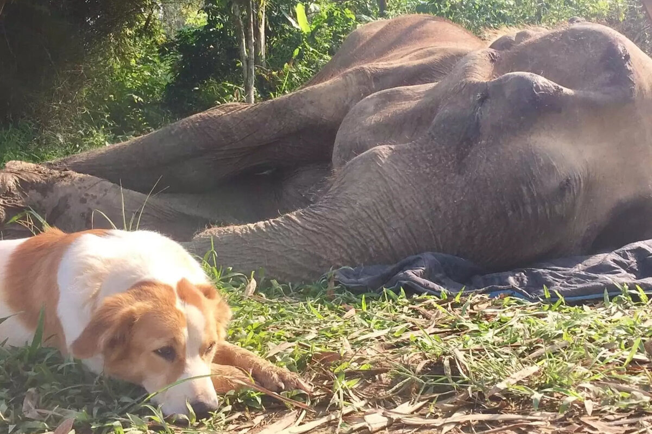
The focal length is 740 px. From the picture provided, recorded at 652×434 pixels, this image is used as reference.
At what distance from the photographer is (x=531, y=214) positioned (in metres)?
3.22

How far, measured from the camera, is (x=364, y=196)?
10.9 ft

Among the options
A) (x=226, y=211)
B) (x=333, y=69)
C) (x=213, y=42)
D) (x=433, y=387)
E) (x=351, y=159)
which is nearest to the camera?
(x=433, y=387)

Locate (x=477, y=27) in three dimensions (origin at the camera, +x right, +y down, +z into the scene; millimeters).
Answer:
(2007, -2499, 9812)

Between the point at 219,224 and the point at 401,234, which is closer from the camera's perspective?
the point at 401,234

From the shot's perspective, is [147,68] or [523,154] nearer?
[523,154]

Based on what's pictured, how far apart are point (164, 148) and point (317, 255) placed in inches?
61.2

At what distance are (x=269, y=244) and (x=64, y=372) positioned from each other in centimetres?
124

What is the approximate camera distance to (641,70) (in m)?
3.74

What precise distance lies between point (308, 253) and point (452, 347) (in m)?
1.09

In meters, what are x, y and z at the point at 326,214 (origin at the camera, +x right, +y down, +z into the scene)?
(0.00, -0.01, 3.31)

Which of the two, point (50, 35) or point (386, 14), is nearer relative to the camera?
point (50, 35)

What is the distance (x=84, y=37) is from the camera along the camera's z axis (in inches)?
292

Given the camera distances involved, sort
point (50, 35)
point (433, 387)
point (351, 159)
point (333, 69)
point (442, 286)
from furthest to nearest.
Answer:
1. point (50, 35)
2. point (333, 69)
3. point (351, 159)
4. point (442, 286)
5. point (433, 387)

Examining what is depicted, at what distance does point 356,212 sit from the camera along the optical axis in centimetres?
328

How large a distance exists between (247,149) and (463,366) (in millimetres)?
2638

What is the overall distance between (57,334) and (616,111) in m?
2.61

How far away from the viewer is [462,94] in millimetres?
3479

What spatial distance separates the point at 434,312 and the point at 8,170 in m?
2.42

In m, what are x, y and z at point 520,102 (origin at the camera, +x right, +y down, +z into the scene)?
(0.86, -0.51, 3.30)

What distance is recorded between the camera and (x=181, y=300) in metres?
2.14

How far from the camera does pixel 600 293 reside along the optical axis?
2.96 m

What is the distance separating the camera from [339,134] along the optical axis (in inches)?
158
